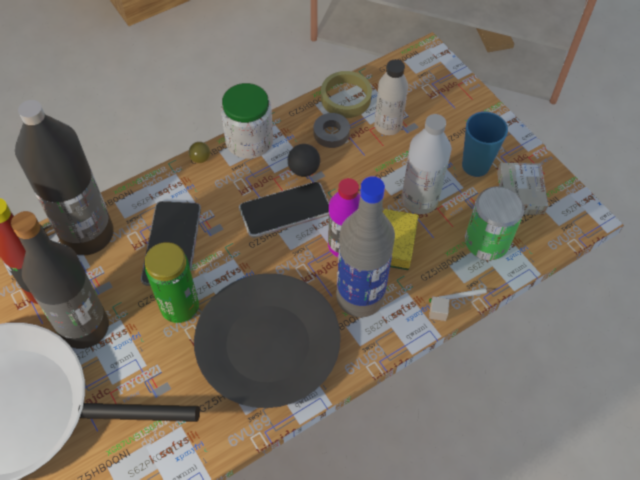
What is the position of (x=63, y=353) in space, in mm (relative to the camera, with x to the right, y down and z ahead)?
(-377, 167, 1173)

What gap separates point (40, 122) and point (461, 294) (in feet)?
2.20

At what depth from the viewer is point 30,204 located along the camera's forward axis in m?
2.23

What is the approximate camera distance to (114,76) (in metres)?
2.48

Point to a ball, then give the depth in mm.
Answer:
(303,160), 1332 mm

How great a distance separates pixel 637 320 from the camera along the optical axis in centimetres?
206.1

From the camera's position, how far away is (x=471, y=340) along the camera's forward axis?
2028 mm

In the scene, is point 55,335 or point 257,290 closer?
point 55,335

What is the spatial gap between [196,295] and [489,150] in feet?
1.73

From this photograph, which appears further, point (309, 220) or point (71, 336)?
point (309, 220)

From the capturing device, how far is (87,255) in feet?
4.24

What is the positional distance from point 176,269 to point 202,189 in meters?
0.28

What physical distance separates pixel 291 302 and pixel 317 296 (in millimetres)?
43

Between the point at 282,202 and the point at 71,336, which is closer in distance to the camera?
the point at 71,336

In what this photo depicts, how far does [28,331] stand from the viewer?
3.882 ft

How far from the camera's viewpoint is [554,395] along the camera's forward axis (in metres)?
1.95

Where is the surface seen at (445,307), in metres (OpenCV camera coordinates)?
(0.192, 0.103, 1.221)

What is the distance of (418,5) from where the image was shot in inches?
91.83
